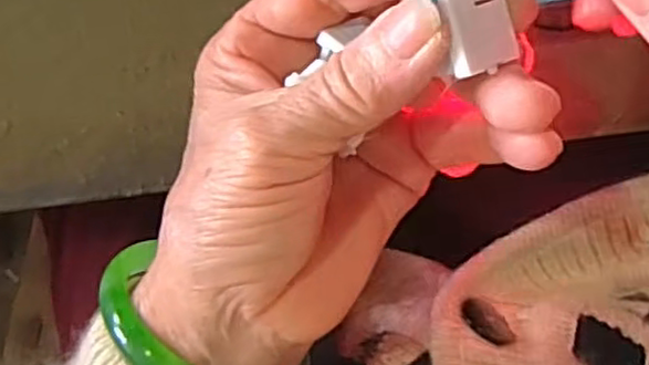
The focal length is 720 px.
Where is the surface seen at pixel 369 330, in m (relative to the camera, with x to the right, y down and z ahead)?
(0.017, 0.059, 0.307)

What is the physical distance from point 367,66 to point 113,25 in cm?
13.1

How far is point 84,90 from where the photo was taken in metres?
0.269

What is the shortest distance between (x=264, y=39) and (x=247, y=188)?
1.91 inches

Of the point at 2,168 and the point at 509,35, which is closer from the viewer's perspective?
the point at 509,35

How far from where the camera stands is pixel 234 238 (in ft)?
0.621

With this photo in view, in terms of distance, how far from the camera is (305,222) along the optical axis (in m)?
0.191

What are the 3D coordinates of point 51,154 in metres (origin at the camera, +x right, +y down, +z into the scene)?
(-0.107, -0.011, 0.270)

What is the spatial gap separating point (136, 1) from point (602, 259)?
22.5 centimetres

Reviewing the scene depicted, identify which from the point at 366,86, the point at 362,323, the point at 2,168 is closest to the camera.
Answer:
the point at 366,86

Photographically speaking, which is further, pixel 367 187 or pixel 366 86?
pixel 367 187

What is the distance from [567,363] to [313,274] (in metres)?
0.126

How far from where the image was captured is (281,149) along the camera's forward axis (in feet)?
0.596

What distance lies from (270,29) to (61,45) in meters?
0.107

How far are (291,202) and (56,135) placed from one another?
0.129m

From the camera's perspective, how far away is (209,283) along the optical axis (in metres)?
0.198

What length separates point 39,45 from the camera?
26.7 centimetres

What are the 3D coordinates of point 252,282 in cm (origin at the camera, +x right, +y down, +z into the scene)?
(-2.0, 2.7, 19.6)

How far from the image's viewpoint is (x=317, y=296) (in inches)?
8.25

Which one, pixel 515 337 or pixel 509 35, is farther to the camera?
pixel 515 337

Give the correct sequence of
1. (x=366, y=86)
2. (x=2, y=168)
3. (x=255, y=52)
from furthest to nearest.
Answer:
(x=2, y=168) > (x=255, y=52) > (x=366, y=86)

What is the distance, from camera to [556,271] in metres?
0.332

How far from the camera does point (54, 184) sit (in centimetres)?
27.2
